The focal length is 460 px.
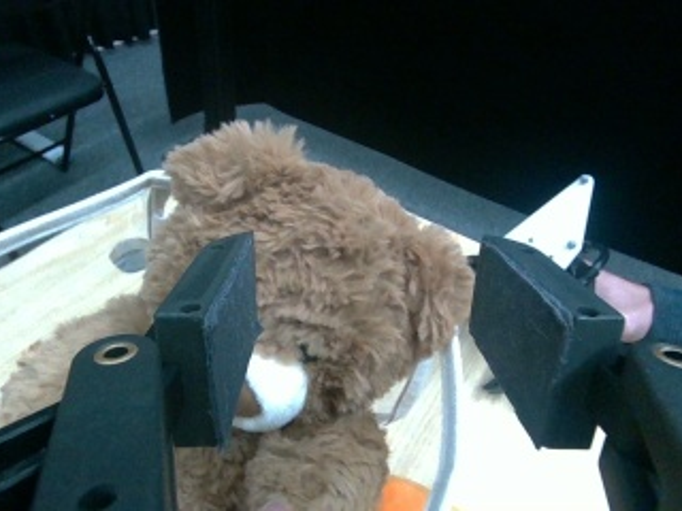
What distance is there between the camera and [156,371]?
0.227 feet

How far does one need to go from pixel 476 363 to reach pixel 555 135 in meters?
1.121

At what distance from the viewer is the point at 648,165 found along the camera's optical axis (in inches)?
49.17

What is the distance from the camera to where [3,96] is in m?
0.990

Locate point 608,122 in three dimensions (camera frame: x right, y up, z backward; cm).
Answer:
(70.7, 35.2, -124.3)

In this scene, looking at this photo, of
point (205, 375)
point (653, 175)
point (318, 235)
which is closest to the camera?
point (205, 375)

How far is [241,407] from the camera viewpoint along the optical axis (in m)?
0.176

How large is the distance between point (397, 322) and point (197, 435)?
0.414 feet

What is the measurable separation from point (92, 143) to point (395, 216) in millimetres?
1747

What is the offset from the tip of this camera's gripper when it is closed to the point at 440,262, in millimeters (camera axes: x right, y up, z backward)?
(35, 5, -79)

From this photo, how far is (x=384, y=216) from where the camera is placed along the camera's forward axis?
0.198 metres

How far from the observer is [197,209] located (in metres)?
0.195

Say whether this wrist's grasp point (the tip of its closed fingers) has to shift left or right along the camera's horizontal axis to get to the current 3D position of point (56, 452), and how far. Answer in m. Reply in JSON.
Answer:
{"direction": "left", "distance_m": 0.040}

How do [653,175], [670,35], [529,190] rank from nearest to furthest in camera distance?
[670,35] → [653,175] → [529,190]

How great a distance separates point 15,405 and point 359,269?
17.8 centimetres

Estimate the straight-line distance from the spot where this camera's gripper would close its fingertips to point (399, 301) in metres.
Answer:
0.081

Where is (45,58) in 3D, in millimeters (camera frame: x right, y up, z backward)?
(-754, 504, -1146)

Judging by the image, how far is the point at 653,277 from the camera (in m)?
1.355

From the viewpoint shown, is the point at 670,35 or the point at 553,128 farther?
the point at 553,128

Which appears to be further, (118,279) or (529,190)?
(529,190)

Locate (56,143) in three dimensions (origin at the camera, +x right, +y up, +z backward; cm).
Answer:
(-89.9, 35.4, -142.2)

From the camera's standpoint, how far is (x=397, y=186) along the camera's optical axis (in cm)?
162.1

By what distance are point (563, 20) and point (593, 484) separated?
116.7cm

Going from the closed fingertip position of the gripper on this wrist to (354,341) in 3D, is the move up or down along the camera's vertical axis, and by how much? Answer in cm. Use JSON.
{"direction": "down", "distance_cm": 2.7}

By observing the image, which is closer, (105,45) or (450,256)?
(450,256)

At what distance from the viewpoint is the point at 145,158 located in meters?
1.610

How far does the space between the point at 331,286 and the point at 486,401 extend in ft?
0.940
